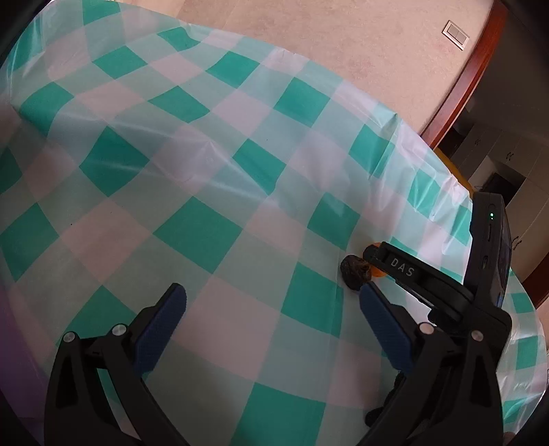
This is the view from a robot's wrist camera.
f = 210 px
Prompt: What is the depth value of the spot at (178, 152), in inches? Round it.
Response: 7

Prompt: What is the depth value of the spot at (389, 114), in inches? Round it.
Response: 9

Prompt: What is the depth value of the spot at (202, 171), in inches? Round it.
Response: 7

Prompt: What is the depth value of the spot at (144, 251), in inches? Round it.
Response: 5

Prompt: What is the depth value of the spot at (209, 249), in inches? Round it.
Response: 6

Prompt: What is the depth value of the spot at (261, 379), in inches? Round it.
Response: 4

Prompt: Tell me the distance from the camera to the spot at (413, 87). Give it in inches. Round it.
Response: 17

Prompt: How long would a straight line from the spot at (202, 171) to the spot at (144, 251) be, in inches? Round it.
Response: 4

